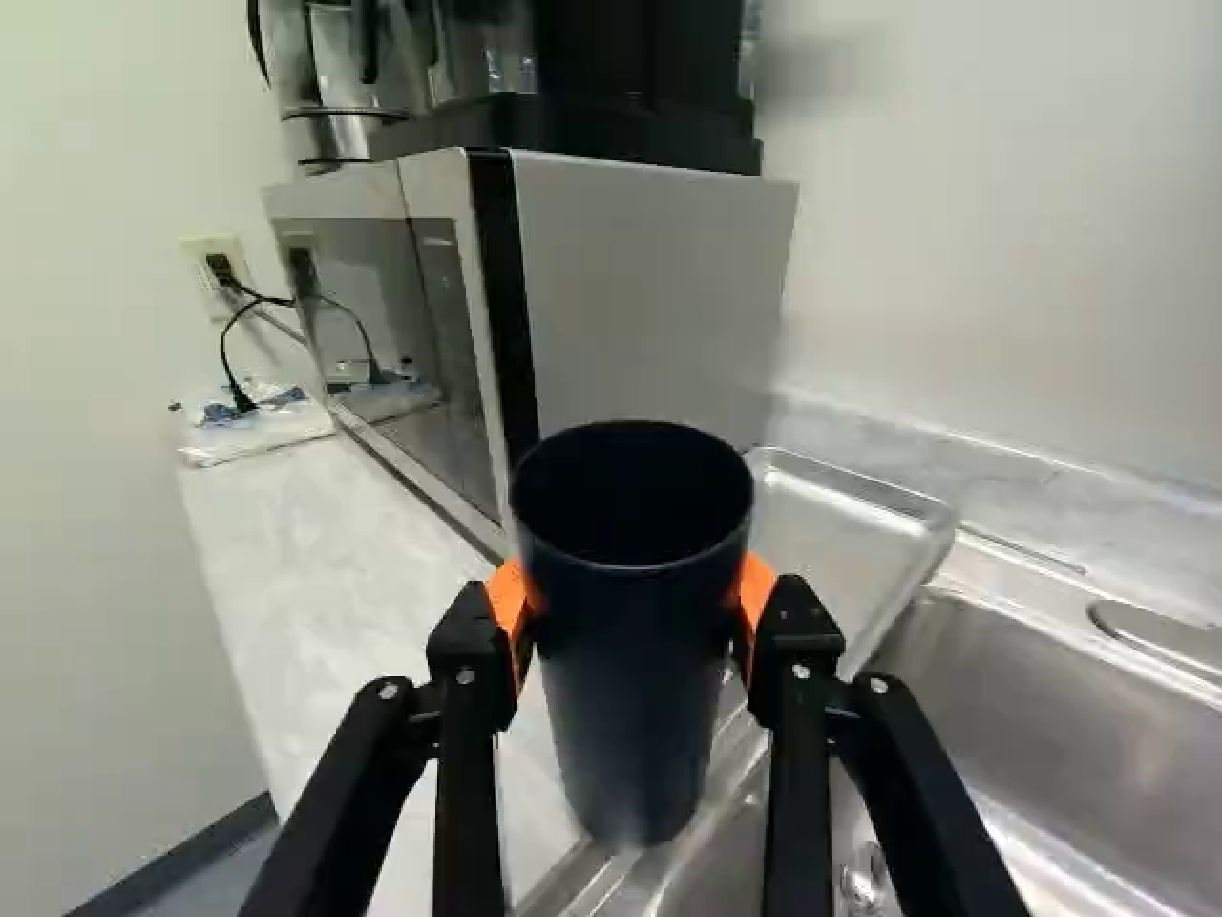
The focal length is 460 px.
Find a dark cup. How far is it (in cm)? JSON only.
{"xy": [631, 507], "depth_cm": 19.1}
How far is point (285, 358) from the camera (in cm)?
71.0
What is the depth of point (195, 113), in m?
0.549
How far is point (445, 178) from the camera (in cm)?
25.4
